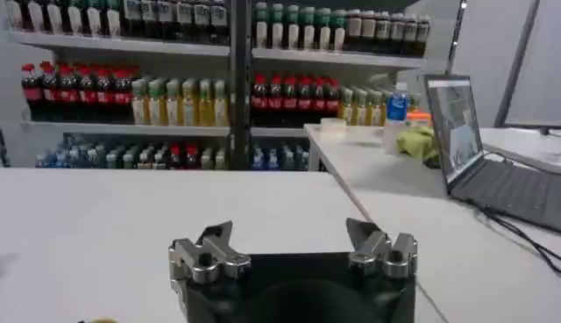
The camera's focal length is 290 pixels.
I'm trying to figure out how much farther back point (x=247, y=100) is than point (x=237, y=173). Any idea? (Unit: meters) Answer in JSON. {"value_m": 0.62}
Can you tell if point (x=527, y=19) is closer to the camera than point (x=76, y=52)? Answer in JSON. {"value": false}
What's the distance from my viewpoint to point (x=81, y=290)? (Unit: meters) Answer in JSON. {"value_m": 0.30}
